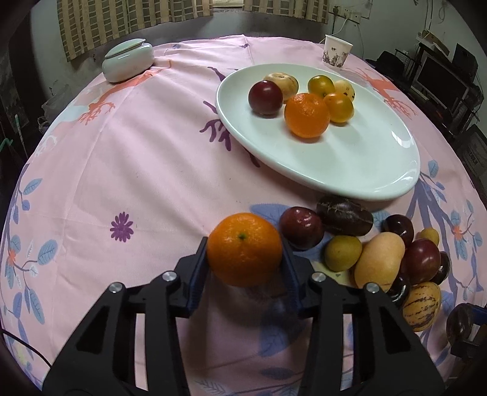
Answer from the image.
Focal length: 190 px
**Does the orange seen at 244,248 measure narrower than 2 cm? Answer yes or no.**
No

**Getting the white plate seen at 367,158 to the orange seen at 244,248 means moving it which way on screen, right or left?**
left

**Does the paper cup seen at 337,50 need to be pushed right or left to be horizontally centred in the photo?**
left

